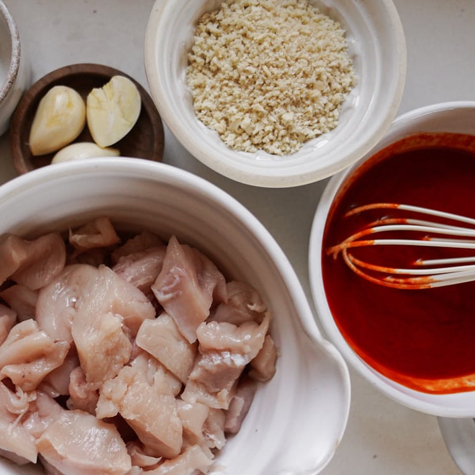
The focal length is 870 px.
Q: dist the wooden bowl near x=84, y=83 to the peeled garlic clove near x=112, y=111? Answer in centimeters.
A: 2.9 cm
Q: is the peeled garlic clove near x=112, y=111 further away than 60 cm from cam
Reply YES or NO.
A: NO
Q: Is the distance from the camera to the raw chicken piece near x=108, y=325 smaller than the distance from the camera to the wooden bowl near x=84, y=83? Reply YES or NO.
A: YES
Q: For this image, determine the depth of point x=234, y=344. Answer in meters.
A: 0.373 m
